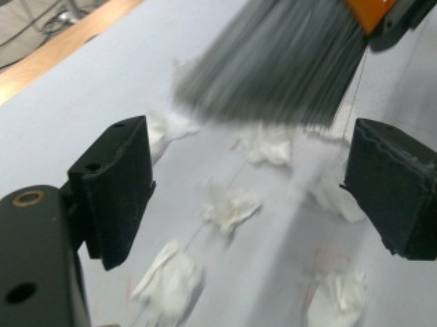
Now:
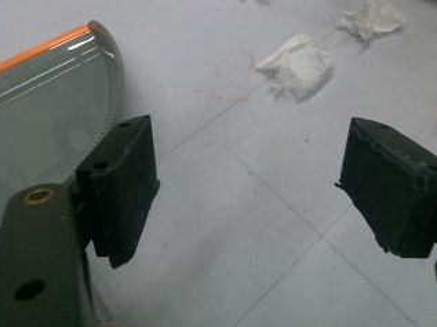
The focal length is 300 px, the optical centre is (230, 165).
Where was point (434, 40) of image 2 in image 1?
[289, 213]
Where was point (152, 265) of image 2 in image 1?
out of view
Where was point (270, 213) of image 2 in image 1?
out of view
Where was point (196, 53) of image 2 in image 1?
hidden
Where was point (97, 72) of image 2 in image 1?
out of view
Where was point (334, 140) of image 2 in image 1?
out of view
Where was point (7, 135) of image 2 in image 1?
out of view
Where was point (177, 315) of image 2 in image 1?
out of view
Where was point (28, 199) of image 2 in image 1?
on the gripper
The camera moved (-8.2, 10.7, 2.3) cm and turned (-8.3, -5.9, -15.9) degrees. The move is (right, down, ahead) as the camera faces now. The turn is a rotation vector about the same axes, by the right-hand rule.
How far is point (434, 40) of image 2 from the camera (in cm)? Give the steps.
Match in image 1: (289, 213)
Lens distortion: small
Corrected for the turn = (289, 213) rotated by (8.3, 5.9, 15.9) degrees = (311, 189)
Disparity in y = 189 − 40 = 149 px
Pixels from centre = 189 − 165 = 24 px
Depth = (focal length × move down − pixels from centre × move ahead) ÷ disparity = (300 × 10.7 − 24 × 2.3) ÷ 149 = (3210 − 55.2) ÷ 149 = 3154.8 ÷ 149 = 21.2 cm
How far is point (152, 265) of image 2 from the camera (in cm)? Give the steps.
Match in image 1: out of view, so can't triangulate
Estimated depth ≈ 14.2 cm
